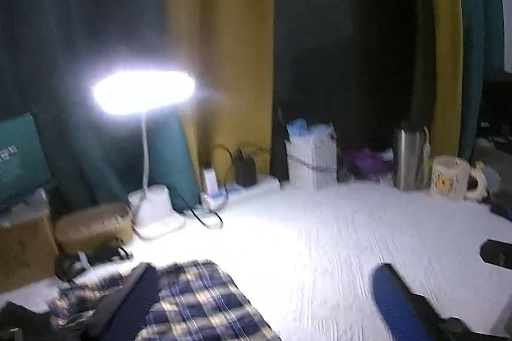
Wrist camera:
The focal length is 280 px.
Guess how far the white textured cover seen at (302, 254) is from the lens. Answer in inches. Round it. 18 in.
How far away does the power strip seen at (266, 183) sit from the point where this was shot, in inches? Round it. 27 in.
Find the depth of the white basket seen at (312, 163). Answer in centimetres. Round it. 64 cm.
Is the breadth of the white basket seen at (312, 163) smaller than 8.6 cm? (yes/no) No.
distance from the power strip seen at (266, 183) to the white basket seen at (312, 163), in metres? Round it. 0.12 m.
